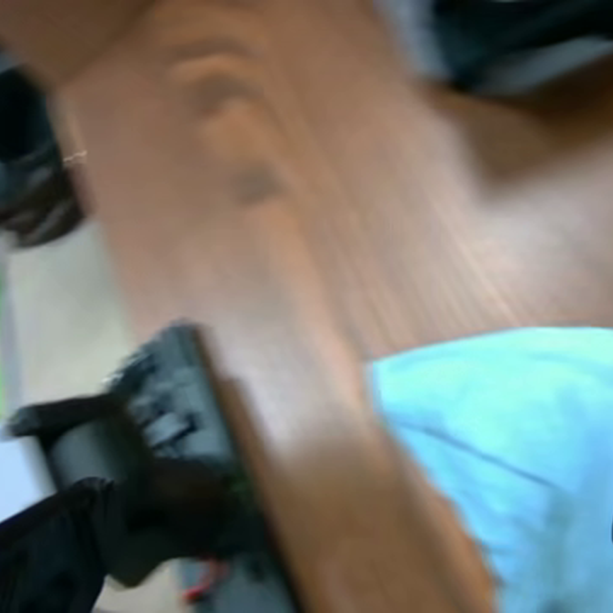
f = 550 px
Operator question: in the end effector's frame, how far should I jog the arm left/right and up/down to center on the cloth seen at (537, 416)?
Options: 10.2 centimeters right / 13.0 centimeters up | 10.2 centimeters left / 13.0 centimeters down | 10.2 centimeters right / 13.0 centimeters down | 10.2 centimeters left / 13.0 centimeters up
10.2 centimeters right / 13.0 centimeters down
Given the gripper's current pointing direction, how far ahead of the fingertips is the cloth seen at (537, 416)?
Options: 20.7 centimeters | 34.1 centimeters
20.7 centimeters
